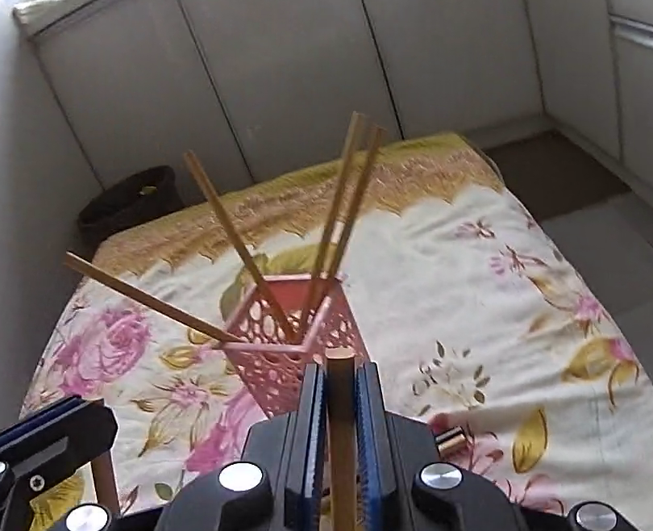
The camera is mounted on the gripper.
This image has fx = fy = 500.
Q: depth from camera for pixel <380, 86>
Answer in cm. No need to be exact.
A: 117 cm
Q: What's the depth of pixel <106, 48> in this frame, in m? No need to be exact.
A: 1.05 m
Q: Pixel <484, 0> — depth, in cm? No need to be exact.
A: 105 cm
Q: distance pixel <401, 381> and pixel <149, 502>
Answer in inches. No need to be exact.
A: 9 in
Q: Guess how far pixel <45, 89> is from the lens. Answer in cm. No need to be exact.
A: 106 cm
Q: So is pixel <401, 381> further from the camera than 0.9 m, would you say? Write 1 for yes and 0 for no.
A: 0
